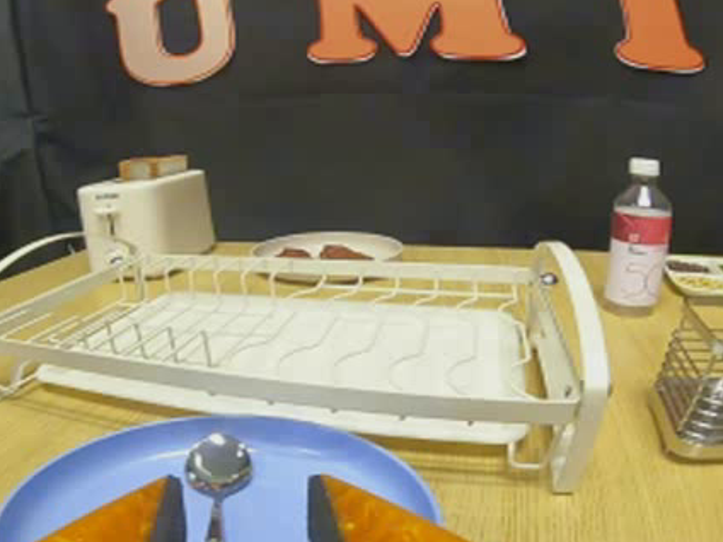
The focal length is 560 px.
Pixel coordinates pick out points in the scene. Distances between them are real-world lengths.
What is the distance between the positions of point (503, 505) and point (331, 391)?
11.9 centimetres

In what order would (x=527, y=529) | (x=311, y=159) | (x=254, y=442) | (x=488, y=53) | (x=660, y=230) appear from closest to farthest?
1. (x=527, y=529)
2. (x=254, y=442)
3. (x=660, y=230)
4. (x=488, y=53)
5. (x=311, y=159)

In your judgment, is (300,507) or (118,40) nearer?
(300,507)

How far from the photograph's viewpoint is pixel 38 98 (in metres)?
0.990

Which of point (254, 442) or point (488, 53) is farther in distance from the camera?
point (488, 53)

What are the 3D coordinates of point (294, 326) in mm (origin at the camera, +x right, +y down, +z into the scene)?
(-61, 58, 510)

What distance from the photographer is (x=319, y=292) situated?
24.62 inches

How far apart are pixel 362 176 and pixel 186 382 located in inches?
25.16

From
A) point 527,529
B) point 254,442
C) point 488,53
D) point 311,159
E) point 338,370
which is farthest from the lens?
point 311,159

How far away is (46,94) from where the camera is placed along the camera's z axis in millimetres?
987

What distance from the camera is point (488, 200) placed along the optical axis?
33.95 inches

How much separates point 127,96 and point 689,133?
3.287 feet

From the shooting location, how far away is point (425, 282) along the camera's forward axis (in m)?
0.655

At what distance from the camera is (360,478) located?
27.5cm

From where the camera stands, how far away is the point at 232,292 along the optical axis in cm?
63.8

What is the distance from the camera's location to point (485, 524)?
0.247 meters

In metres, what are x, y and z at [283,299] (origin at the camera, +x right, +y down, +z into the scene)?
(-0.082, 0.034, 0.589)

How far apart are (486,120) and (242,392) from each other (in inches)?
26.57

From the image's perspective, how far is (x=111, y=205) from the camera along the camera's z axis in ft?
2.146

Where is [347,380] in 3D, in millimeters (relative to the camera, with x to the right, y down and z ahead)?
(-9, 93, 406)

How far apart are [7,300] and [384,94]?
26.06 inches

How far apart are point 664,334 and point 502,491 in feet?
1.050

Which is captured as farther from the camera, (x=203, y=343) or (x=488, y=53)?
(x=488, y=53)
